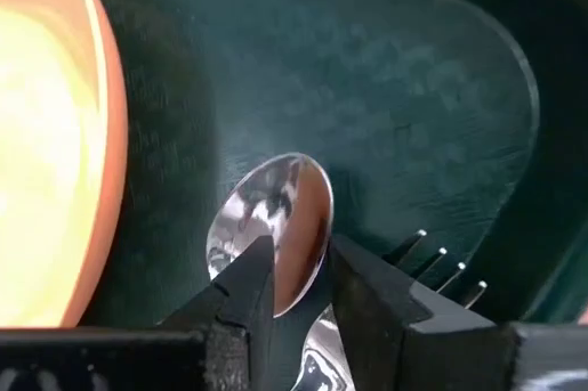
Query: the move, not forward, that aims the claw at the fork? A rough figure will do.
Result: 1 cm to the right; 4 cm down.
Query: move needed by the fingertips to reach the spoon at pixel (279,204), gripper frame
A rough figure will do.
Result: 1 cm to the left; 1 cm up; 1 cm forward.
